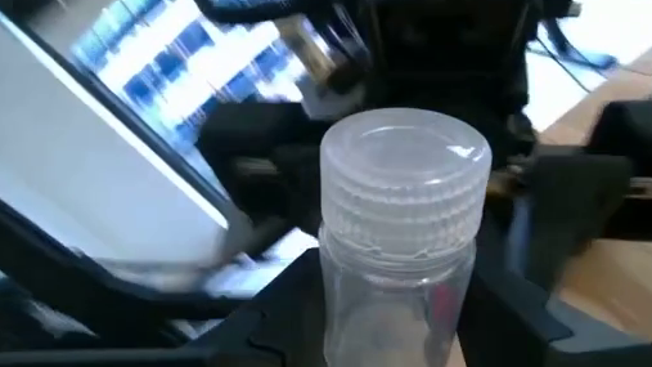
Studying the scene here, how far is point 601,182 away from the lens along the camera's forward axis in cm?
13.2

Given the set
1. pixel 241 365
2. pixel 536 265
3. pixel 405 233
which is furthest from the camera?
pixel 536 265

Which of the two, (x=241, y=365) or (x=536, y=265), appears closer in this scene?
(x=241, y=365)

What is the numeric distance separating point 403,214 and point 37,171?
318.0 cm

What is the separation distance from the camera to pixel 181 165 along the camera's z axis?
2871 millimetres

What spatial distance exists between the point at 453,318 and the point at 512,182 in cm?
7.9

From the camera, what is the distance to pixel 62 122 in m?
2.64

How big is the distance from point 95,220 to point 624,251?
306.4cm

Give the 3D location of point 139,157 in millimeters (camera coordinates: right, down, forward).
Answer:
(-1207, -166, 2783)

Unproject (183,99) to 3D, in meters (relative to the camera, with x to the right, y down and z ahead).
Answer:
(-0.914, -0.538, 2.753)

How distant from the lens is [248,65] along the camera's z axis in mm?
2749

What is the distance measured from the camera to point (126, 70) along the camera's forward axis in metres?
2.66

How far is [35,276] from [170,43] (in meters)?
2.58

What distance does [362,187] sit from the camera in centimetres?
7.3

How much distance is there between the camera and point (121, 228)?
2886 millimetres

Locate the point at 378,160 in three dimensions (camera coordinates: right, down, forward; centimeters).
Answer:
(1.0, -0.4, 7.6)

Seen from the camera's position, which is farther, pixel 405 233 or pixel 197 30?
pixel 197 30

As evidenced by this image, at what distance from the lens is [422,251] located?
0.243 feet

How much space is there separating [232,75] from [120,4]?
740mm

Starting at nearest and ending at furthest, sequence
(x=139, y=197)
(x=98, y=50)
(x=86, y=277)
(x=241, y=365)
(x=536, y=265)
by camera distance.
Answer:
1. (x=241, y=365)
2. (x=536, y=265)
3. (x=86, y=277)
4. (x=98, y=50)
5. (x=139, y=197)

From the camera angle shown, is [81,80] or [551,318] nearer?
[551,318]

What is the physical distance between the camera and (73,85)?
2611mm
